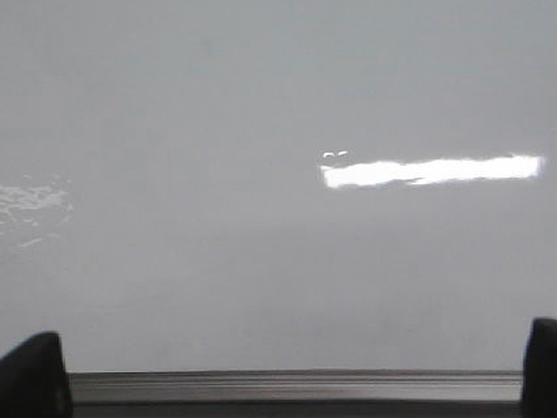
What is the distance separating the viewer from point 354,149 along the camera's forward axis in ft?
1.244

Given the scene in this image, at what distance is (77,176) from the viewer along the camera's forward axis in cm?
41.0

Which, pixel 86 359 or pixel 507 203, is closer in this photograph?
pixel 507 203

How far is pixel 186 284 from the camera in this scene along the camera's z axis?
39.9 cm

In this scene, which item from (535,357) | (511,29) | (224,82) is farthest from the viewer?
(224,82)

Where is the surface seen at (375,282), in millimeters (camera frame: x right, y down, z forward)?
(58, 44, 379)

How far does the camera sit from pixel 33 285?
41.7 cm

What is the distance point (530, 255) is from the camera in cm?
36.4

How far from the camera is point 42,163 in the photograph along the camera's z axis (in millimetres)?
415

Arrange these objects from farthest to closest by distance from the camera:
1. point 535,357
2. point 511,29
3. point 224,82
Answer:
point 224,82
point 511,29
point 535,357

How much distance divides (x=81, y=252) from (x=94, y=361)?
0.069m

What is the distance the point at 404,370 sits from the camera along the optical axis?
1.240 ft

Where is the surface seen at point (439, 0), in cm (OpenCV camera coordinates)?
(9.4, -12.1, 36.8)

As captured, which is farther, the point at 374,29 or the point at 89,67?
the point at 89,67

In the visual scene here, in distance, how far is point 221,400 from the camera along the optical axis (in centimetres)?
39.4

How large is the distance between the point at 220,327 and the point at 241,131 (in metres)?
0.121

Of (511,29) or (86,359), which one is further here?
(86,359)

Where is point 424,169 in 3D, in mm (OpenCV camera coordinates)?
(86, -23, 373)

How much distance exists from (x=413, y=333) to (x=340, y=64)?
16.5 centimetres

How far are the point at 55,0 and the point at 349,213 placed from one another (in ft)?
0.753

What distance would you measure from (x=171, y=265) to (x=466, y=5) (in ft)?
0.769

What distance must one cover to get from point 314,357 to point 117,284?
13.2 centimetres

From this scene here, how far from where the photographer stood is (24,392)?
100mm
